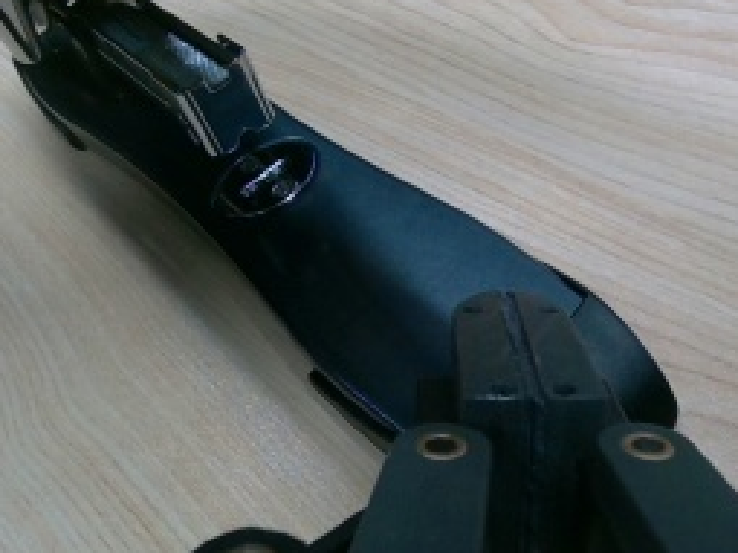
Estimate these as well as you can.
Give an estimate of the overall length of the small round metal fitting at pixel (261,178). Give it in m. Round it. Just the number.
0.03
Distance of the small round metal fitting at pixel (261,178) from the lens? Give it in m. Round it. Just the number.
0.16
